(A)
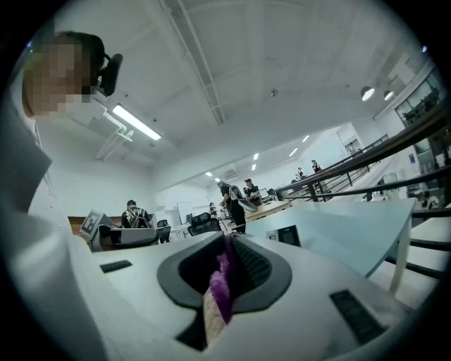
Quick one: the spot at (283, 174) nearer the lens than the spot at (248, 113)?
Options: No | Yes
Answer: No
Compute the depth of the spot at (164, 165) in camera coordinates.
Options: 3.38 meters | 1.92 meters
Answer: 3.38 meters
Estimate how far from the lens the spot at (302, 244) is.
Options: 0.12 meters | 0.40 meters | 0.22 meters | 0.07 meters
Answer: 0.40 meters
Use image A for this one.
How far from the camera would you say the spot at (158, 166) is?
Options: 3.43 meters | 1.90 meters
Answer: 3.43 meters
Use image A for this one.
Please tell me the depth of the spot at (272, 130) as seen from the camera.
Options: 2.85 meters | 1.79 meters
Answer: 2.85 meters
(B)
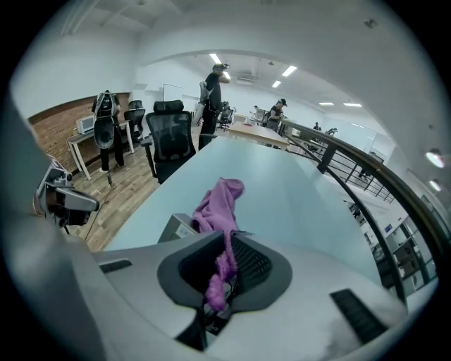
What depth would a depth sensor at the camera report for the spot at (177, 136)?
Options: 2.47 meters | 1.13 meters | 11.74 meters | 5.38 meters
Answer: 1.13 meters
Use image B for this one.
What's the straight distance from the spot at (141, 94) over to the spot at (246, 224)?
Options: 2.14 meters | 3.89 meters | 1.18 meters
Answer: 3.89 meters
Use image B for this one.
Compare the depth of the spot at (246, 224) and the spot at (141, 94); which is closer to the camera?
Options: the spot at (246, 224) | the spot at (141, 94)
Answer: the spot at (246, 224)
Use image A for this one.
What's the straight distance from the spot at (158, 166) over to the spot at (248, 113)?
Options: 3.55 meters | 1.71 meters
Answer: 3.55 meters
